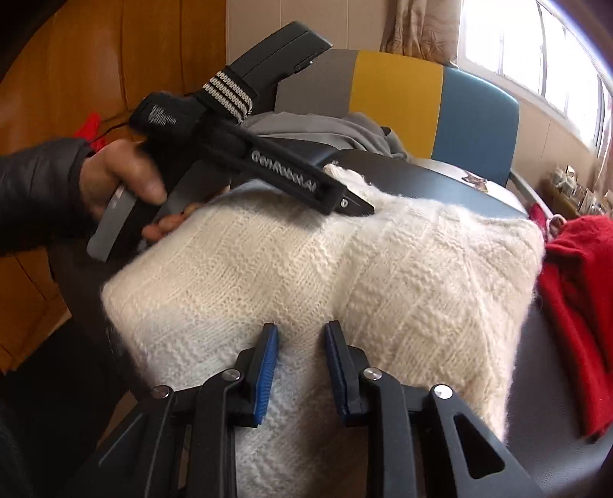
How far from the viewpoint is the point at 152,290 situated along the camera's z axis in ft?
0.347

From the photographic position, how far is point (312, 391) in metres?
0.100

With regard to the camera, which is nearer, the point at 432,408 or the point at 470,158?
the point at 432,408

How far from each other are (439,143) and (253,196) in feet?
3.246

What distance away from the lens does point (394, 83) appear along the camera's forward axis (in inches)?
28.00

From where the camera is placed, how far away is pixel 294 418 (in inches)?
3.63

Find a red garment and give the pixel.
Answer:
[575, 276]

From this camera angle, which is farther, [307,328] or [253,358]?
[307,328]

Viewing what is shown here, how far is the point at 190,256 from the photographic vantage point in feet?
0.393

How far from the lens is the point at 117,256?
0.125m

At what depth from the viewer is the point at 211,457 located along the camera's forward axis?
4.3 centimetres

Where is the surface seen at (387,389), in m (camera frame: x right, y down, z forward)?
(0.030, 0.043, 0.071)

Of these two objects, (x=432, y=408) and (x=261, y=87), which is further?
(x=261, y=87)

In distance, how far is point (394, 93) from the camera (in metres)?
0.733

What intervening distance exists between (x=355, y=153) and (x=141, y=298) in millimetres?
488

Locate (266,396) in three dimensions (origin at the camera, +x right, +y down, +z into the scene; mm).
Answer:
(-14, 50, 79)

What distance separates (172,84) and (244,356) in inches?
59.30

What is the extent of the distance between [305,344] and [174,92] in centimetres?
150.1
